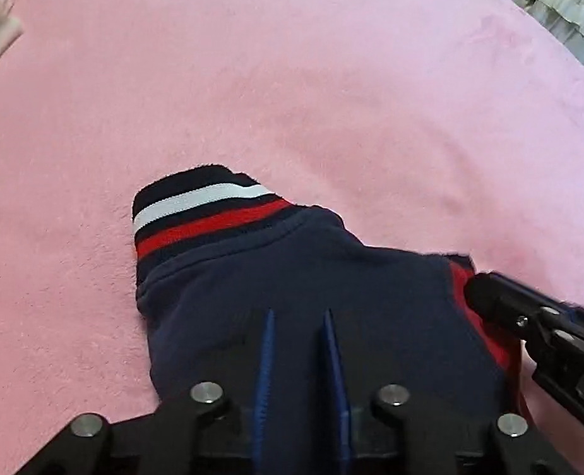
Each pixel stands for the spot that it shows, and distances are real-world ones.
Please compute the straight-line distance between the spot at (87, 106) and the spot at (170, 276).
164mm
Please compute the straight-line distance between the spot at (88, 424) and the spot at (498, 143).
318mm
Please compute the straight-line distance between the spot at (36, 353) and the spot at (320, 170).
179mm
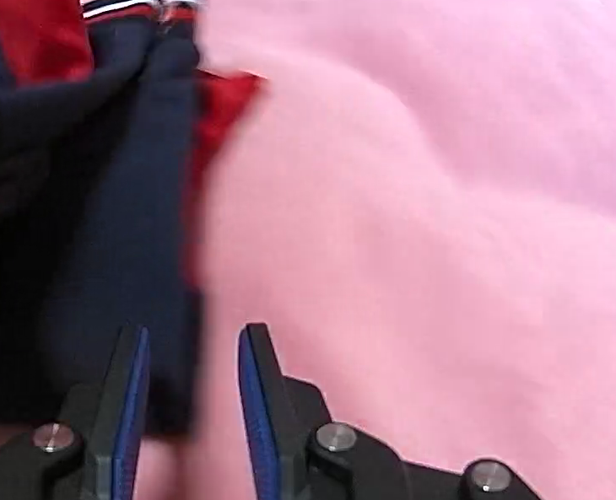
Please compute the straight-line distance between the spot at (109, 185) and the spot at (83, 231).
18mm
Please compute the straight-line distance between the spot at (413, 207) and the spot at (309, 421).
106mm
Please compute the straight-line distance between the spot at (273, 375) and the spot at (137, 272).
69mm
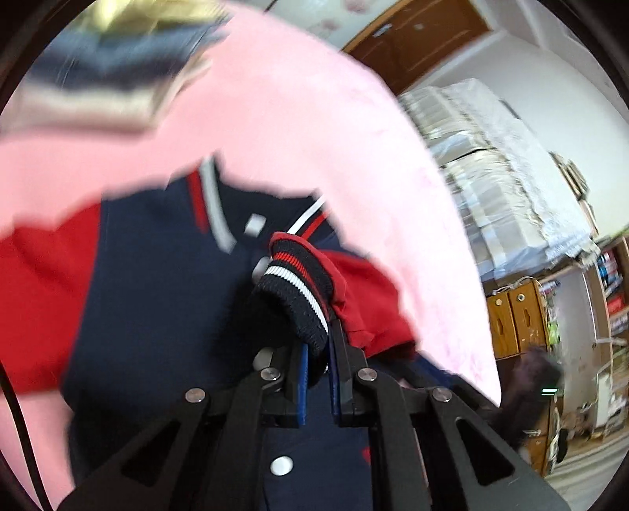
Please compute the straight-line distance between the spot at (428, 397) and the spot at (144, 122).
294mm
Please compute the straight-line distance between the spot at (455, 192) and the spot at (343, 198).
1118mm
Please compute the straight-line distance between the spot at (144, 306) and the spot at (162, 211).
70mm
